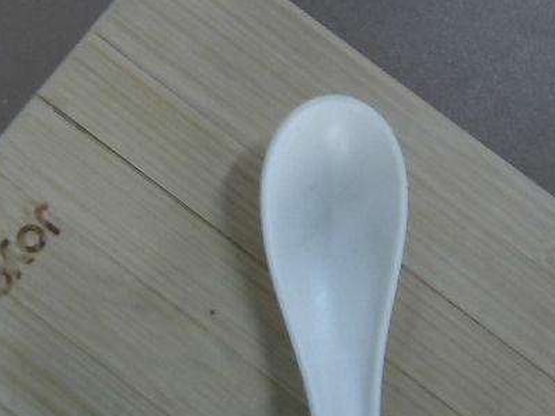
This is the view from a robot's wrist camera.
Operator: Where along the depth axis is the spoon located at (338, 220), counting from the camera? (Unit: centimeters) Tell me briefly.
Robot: The distance between the lens and the spoon located at (338, 220) is 16.5 cm.
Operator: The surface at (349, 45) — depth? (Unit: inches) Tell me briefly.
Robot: The surface at (349, 45) lies at roughly 7.4 in from the camera.
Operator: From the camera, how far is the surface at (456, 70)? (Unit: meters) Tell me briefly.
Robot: Looking through the camera, the surface at (456, 70) is about 0.191 m away.
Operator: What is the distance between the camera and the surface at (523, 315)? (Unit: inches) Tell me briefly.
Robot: The depth of the surface at (523, 315) is 7.1 in.
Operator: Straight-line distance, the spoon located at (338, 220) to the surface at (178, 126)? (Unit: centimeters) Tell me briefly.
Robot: The distance from the spoon located at (338, 220) to the surface at (178, 126) is 5.0 cm.
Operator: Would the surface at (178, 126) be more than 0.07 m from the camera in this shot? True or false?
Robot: true
